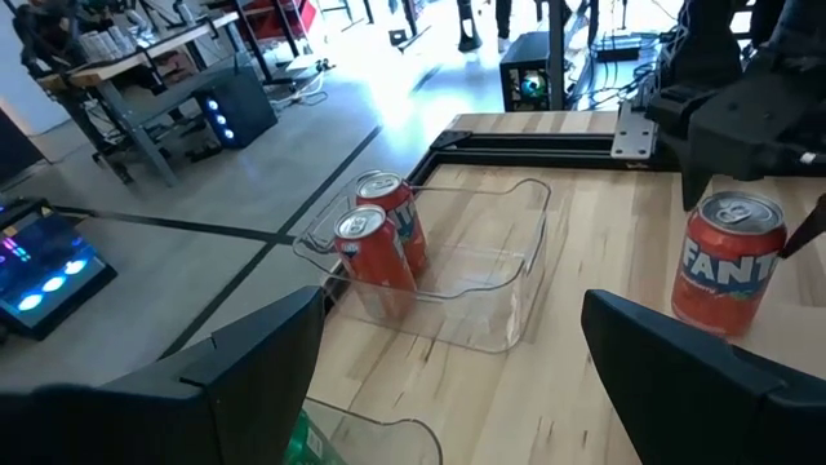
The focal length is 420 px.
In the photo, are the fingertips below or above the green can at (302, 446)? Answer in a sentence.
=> In the photo, the fingertips are above the green can at (302, 446).
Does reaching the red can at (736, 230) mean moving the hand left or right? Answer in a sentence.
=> I'd say right.
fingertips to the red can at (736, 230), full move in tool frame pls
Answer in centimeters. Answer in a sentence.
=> Shift 22.4cm right, 4.4cm down and 19.2cm forward.
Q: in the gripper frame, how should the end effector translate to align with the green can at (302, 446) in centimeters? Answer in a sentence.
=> Adjust 8.6cm left and 16.7cm down.
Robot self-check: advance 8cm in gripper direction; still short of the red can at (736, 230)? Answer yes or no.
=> yes
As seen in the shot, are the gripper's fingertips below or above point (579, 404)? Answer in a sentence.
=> The gripper's fingertips appear above point (579, 404) in the shot.
